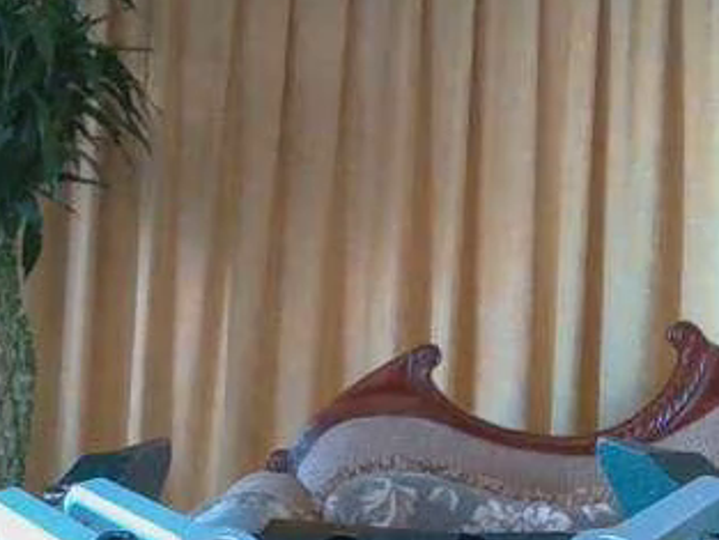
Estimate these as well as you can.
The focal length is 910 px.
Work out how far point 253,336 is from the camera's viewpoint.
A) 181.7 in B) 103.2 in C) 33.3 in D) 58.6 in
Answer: B) 103.2 in
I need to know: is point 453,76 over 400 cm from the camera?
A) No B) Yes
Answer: A) No
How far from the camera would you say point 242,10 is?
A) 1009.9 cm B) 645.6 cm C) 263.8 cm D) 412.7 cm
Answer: C) 263.8 cm
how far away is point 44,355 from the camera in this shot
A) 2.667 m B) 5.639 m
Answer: A) 2.667 m
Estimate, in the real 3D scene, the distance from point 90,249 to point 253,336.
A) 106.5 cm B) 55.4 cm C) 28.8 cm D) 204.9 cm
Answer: B) 55.4 cm
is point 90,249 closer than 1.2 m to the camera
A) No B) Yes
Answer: A) No
